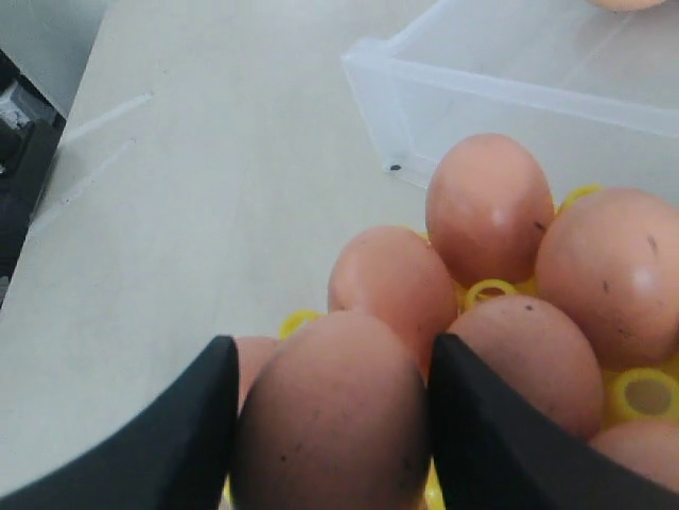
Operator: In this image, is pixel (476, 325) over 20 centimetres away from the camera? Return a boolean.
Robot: false
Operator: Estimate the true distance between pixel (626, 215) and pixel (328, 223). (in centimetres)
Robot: Roughly 17.3 centimetres.
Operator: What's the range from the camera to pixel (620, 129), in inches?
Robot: I'd estimate 6.7 inches.
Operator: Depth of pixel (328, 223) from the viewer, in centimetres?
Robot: Depth: 28.9 centimetres.
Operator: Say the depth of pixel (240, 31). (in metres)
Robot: It's roughly 0.534 metres from the lens.
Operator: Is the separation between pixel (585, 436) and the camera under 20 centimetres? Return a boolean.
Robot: true
